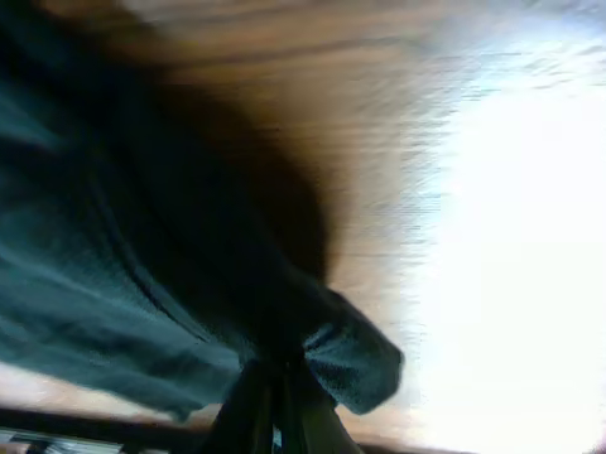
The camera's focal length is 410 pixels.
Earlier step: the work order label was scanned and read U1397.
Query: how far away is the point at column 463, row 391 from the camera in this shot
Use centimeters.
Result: Its depth is about 22.3 cm.
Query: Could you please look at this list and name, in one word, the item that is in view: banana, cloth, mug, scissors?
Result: Cloth
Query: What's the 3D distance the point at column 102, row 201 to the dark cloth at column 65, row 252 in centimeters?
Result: Around 3.2 cm, point to point.
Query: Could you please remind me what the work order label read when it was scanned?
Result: It read U1397
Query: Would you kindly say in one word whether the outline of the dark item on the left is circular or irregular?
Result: Irregular
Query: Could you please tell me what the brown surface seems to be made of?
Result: It looks like wood
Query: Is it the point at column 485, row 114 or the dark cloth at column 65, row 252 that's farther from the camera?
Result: Probably the dark cloth at column 65, row 252.
